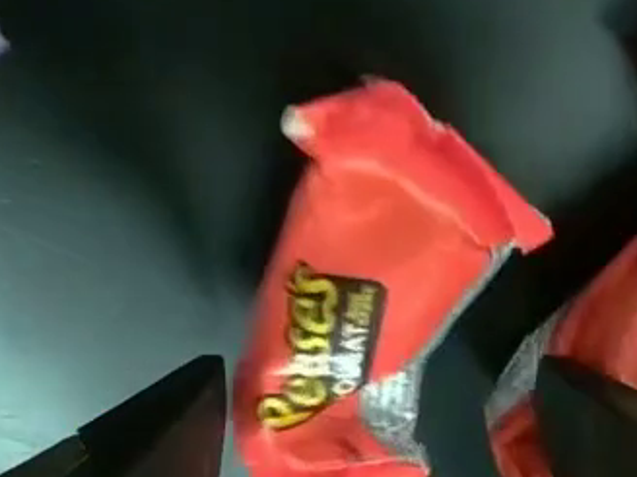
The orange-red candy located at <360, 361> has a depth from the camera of 9.6 cm.
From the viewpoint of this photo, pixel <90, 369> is 11.7 cm away.
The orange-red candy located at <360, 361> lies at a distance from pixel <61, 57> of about 6.0 cm.
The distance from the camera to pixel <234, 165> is 9.6 cm.
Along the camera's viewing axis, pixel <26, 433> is 12.5 cm out.
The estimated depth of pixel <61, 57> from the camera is 8.4 cm.
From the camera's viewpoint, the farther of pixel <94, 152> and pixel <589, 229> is pixel <589, 229>.
